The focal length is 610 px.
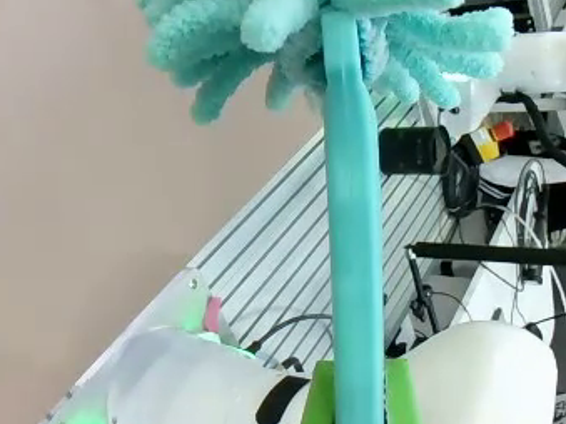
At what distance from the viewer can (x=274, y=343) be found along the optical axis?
0.78 metres

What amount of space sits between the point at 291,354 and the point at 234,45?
2.369 feet

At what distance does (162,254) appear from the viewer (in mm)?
445

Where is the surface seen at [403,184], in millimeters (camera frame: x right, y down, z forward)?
(213, -50, 1060)

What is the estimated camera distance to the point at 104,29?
393mm

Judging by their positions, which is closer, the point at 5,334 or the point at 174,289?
the point at 5,334

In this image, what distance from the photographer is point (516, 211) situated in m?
1.27

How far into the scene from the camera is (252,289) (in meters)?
0.75

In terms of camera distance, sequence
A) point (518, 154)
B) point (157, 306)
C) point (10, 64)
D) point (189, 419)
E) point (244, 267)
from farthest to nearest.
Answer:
point (518, 154) → point (244, 267) → point (157, 306) → point (189, 419) → point (10, 64)

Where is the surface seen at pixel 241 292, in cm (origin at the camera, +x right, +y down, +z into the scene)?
(-5.1, 9.8, 72.7)

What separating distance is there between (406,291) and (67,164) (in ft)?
2.51

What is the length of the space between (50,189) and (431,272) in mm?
902

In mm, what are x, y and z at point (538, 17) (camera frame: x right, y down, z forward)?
(904, -702, 1955)

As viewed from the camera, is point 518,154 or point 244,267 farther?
point 518,154

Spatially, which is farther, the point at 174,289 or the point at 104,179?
the point at 174,289

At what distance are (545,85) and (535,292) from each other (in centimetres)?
57.2

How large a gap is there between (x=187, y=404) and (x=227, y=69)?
1.478 ft

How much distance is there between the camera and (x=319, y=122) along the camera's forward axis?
1.974 ft

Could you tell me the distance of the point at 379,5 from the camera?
110 mm

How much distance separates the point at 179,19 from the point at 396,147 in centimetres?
87.8

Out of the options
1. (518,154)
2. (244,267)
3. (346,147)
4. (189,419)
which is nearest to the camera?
(346,147)

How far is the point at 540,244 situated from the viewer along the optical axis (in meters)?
1.33

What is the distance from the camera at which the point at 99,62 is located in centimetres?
39.2
